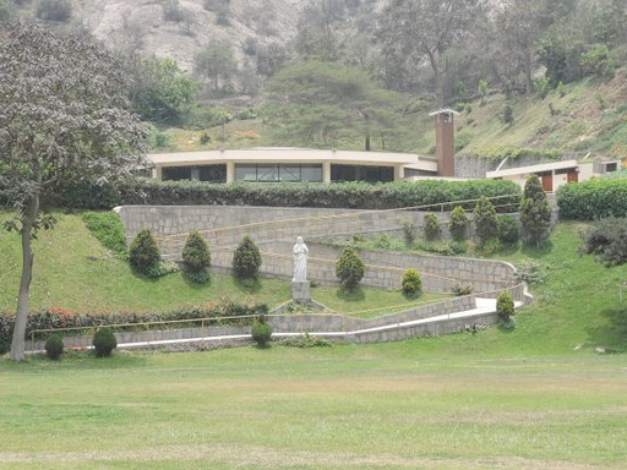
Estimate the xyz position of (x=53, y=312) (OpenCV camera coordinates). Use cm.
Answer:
(-885, 264, 4172)

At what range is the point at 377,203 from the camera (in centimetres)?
5775

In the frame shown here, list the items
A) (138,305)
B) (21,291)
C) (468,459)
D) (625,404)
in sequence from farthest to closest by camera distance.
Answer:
(138,305)
(21,291)
(625,404)
(468,459)

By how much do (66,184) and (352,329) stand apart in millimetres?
11503

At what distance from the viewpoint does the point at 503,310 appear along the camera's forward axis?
1763 inches

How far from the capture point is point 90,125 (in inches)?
1446

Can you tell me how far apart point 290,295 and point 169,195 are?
35.1ft

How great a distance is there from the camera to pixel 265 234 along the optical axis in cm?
5447

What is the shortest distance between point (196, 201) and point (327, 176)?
9631mm

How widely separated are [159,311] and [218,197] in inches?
556

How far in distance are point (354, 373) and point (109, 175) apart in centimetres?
1137

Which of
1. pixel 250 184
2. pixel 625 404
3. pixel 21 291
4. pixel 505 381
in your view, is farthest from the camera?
pixel 250 184

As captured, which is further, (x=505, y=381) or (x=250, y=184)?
(x=250, y=184)

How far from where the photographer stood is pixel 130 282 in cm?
4819

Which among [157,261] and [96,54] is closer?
[96,54]

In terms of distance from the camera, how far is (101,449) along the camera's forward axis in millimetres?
16578

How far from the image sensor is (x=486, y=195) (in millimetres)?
56281

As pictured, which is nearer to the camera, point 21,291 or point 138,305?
point 21,291

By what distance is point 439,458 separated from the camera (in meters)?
15.8

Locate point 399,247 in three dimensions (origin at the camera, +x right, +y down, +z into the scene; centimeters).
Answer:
(375, 56, 5328)

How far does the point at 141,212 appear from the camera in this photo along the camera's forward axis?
54.4 meters

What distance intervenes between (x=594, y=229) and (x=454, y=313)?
6.01m

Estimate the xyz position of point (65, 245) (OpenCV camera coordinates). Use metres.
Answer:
(-9.99, 0.42, 49.41)
